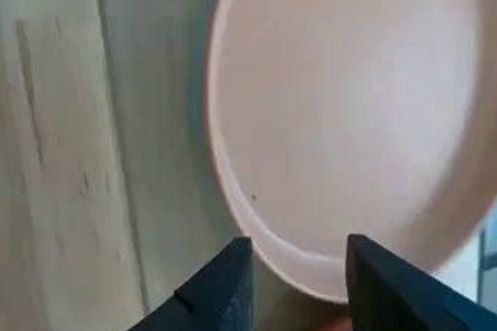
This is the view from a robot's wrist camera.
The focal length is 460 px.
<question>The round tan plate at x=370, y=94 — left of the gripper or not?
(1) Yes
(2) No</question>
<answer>2</answer>
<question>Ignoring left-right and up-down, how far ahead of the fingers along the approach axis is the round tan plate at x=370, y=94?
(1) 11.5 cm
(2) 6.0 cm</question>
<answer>1</answer>
